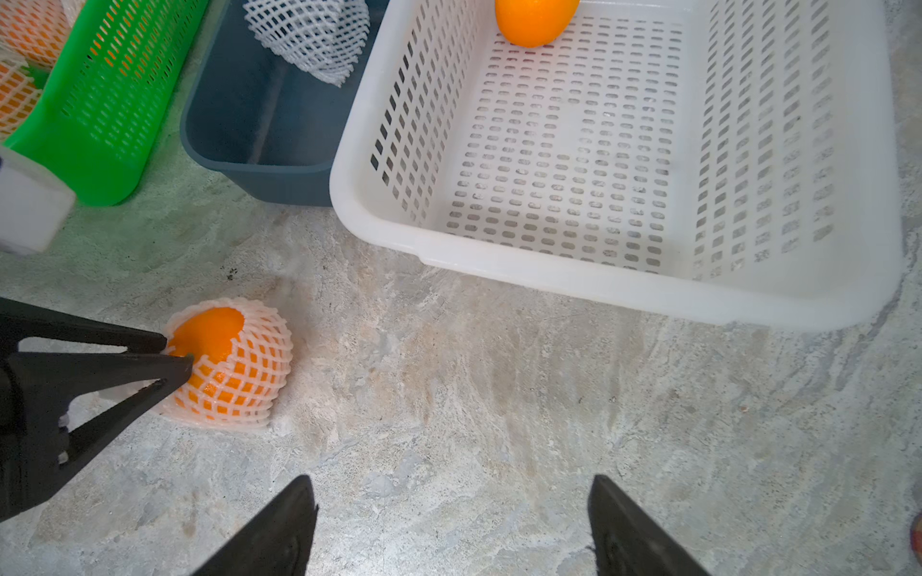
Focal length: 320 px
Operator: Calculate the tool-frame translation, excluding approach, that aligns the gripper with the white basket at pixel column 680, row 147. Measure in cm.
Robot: It's 19.2 centimeters right and 7.7 centimeters up.
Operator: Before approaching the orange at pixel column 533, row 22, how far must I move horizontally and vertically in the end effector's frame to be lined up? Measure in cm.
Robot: You'd move 7.3 centimeters right and 16.7 centimeters up.
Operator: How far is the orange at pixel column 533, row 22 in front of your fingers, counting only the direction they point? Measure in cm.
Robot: The orange at pixel column 533, row 22: 29.5 centimeters.
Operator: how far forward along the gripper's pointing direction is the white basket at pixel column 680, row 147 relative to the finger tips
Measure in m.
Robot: 0.234 meters or so.
